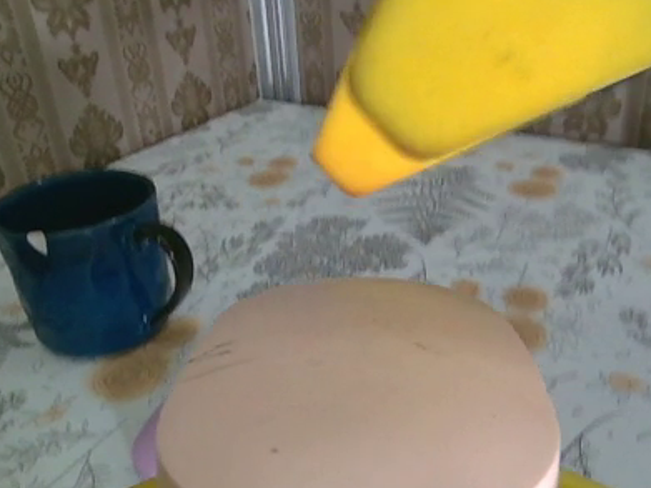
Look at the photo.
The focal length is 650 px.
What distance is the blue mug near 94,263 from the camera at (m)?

0.35 meters

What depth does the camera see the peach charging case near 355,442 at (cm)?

6 centimeters

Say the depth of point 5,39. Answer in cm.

57 centimeters

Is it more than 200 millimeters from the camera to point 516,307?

Yes

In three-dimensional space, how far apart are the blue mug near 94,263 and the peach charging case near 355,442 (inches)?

12 inches

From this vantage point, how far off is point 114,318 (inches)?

14 inches

